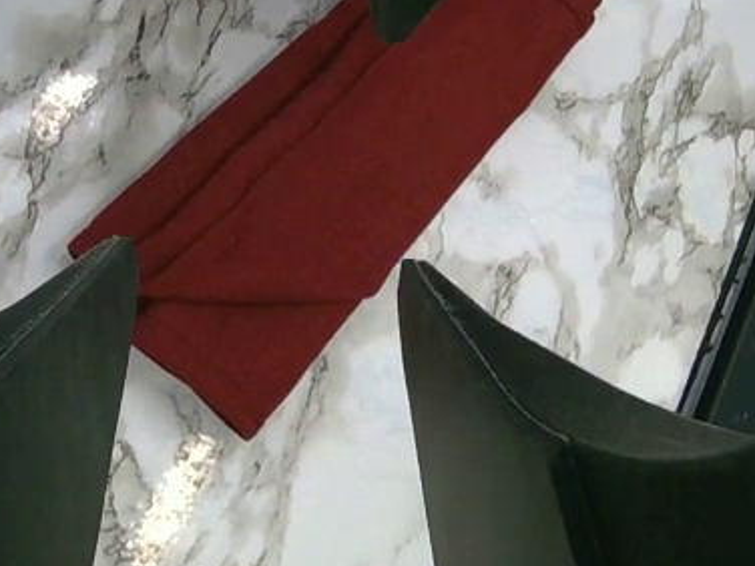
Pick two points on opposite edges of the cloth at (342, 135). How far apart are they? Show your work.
Physical size: about 9.0 cm
Edge pixels: (264, 68), (433, 213)
Size in the image = sqrt((433 - 264)^2 + (213 - 68)^2) = 223 px
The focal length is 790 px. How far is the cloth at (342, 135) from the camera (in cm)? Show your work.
Depth = focal length * physical size / size in the image = 790 * 9.0 / 223 = 31.9 cm
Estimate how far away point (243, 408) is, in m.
0.280
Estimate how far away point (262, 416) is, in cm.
28.3
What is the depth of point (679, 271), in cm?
38.4
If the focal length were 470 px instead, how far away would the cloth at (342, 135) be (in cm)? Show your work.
Depth = focal length * physical size / size in the image = 470 * 9.0 / 223 = 19.0 cm
